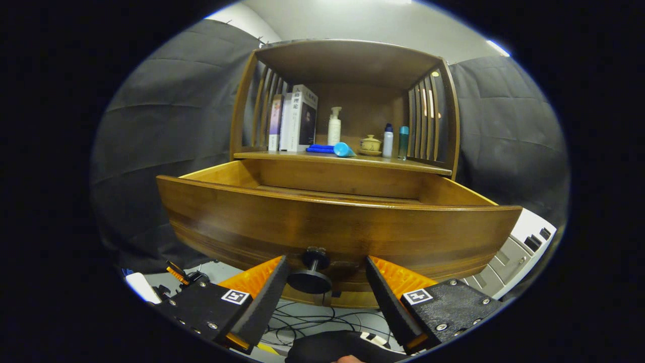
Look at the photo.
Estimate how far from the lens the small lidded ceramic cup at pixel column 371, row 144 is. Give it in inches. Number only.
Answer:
20.4
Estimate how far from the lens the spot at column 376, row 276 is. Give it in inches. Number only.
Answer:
4.1
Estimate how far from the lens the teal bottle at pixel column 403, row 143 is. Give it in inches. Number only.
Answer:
20.9
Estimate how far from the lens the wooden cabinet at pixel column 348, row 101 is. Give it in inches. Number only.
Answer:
23.6
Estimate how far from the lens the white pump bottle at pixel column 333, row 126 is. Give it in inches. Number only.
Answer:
21.4
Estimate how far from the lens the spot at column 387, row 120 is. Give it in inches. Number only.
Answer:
23.3
